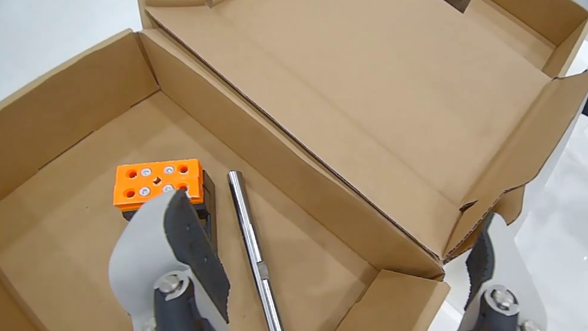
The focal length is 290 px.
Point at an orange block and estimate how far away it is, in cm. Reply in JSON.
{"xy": [136, 182], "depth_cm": 19.8}
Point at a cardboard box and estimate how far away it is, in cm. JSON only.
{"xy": [376, 116], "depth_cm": 25.5}
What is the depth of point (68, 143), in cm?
23.8
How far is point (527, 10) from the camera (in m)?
0.438
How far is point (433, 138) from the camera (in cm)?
25.5
